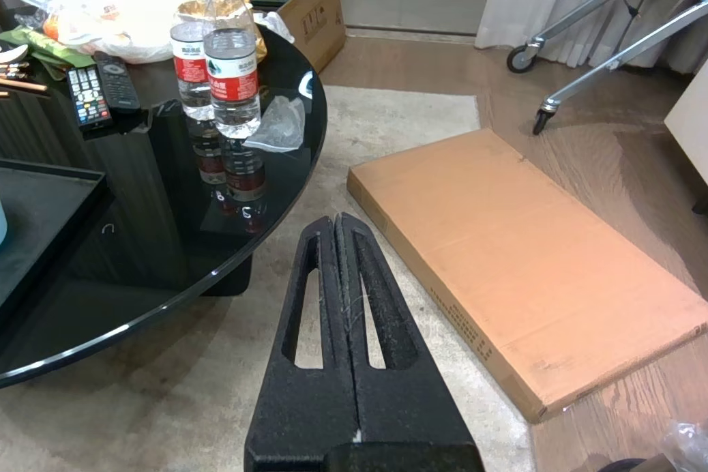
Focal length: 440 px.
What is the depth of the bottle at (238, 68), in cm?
55.9
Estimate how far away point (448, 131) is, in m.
1.393
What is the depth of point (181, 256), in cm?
47.5
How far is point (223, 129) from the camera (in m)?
0.628
